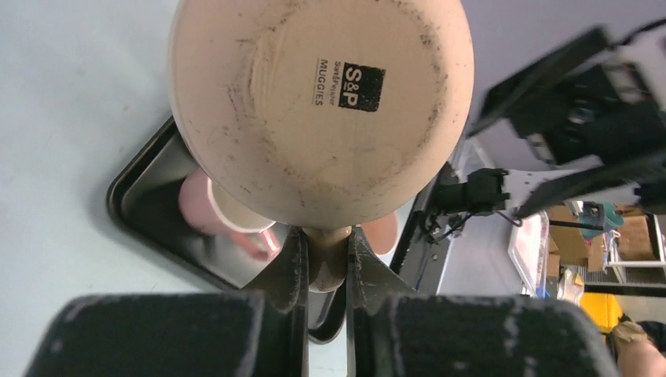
The z-distance from the camera to the point at 415,211 is 0.697 m.
In camera coordinates, the point at 60,98 has a depth of 0.327 m.
Relative to the camera, the point at 206,89 sits at a depth of 0.084 m.
The photo places the point at 438,202 at a depth of 0.733 m.
Relative to the camera, the point at 630,60 sits at a depth of 0.259 m.
The point at 60,98 and the point at 122,118 are 0.054 m apart.
Of the point at 272,57 and the point at 122,118, the one with the larger depth is the point at 122,118.
The point at 630,60 and the point at 438,202 sit about 0.491 m from each other.
